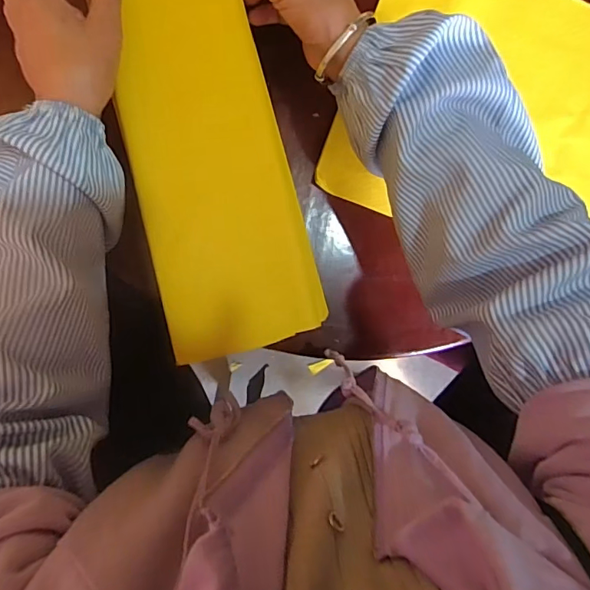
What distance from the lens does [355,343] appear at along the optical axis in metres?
0.472

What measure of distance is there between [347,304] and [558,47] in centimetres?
33.5

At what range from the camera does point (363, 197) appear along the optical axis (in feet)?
1.469

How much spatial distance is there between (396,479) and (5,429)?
0.228m

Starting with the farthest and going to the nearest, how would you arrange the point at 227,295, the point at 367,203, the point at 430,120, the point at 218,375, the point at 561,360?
the point at 218,375
the point at 367,203
the point at 227,295
the point at 430,120
the point at 561,360

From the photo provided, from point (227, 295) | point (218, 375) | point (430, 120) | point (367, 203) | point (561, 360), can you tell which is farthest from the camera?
point (218, 375)

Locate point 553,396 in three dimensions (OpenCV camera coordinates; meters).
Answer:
(0.142, 0.052, 0.280)

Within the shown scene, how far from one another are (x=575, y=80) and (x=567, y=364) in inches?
13.55

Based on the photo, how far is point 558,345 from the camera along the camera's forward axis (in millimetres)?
283

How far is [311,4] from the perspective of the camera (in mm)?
309

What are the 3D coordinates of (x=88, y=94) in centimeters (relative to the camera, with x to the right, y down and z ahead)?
(-13.9, -13.6, 29.0)

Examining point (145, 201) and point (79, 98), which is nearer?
point (79, 98)

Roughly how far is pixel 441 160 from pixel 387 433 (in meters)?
0.187

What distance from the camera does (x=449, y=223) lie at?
33.3 centimetres

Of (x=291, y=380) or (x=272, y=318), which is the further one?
(x=291, y=380)

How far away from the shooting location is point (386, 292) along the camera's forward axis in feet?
1.536

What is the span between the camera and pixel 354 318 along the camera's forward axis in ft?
1.541

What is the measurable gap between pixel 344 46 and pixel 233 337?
230 mm

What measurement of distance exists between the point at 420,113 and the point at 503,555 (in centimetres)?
25.4

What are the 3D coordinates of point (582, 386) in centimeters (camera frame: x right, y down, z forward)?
(15.1, 4.4, 26.8)

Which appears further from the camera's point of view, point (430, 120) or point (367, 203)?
point (367, 203)

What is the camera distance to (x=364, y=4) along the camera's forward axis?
1.391 feet

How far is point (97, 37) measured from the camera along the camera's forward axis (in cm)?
29.0
